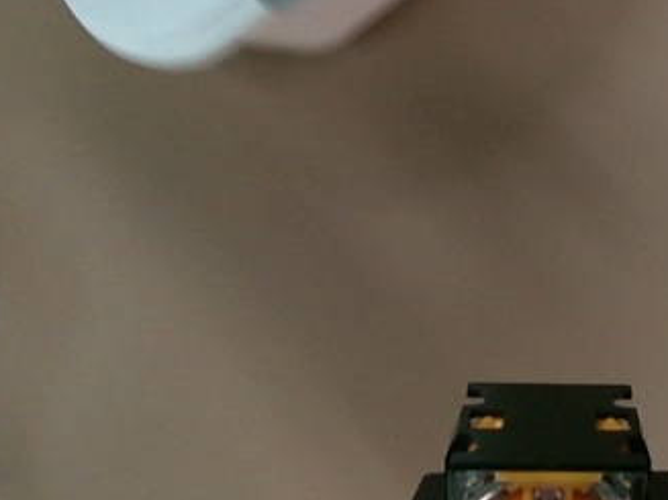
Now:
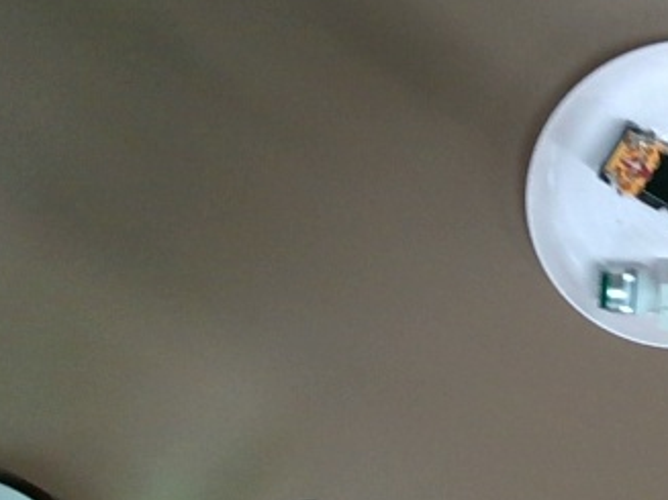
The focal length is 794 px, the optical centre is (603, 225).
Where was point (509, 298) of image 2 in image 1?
out of view
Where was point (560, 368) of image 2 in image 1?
out of view
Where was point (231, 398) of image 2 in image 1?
out of view
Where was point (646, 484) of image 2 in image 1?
out of view
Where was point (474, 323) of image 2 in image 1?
out of view
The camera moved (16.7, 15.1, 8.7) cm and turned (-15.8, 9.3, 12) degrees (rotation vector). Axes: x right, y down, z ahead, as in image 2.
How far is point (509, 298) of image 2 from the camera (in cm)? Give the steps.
Match in image 1: out of view, so can't triangulate
Depth by eye ~ 48.9 cm
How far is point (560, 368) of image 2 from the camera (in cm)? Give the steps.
Match in image 1: out of view, so can't triangulate
Depth by eye ~ 50.6 cm
